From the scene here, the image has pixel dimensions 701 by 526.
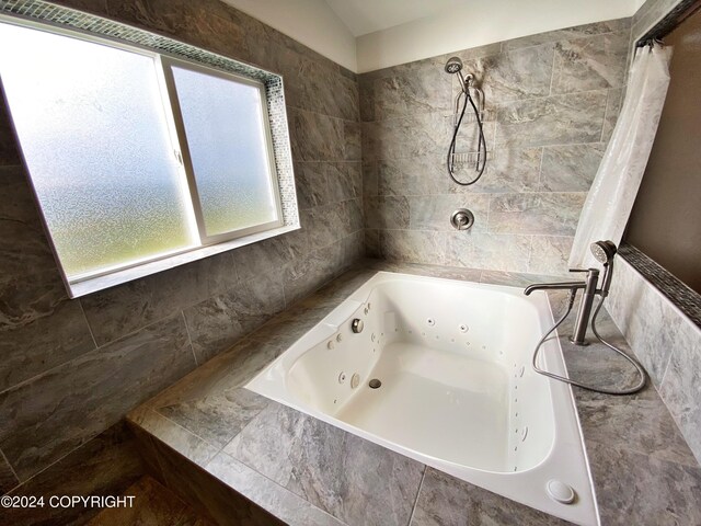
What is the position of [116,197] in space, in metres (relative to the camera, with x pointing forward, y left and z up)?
(1.10, 0.88, 0.25)

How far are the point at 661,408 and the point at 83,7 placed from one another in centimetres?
219

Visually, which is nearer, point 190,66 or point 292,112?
point 190,66

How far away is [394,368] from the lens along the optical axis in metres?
1.93

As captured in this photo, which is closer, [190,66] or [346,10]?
[190,66]

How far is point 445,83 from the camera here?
198cm

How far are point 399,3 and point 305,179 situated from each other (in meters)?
1.27

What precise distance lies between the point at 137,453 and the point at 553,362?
1681 millimetres

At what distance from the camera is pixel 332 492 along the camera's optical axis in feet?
2.53

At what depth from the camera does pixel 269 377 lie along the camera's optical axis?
122 centimetres

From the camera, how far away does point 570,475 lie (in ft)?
2.52

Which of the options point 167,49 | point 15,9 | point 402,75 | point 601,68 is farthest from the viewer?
point 402,75

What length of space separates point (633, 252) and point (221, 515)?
7.03ft

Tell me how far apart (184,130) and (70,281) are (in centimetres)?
74

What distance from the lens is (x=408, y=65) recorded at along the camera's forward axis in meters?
2.06

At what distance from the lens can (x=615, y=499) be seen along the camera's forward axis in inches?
27.6

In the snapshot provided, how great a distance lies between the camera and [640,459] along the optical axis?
2.59 feet

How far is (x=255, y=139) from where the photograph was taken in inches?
65.3

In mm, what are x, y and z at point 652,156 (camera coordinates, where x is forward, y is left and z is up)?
(1469, -1521, 538)

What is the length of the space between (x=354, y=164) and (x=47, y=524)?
234 cm

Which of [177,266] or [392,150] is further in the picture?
[392,150]

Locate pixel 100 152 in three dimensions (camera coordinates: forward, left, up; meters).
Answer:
(1.05, 0.90, 0.40)

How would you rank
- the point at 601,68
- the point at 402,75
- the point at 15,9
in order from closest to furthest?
the point at 15,9 → the point at 601,68 → the point at 402,75
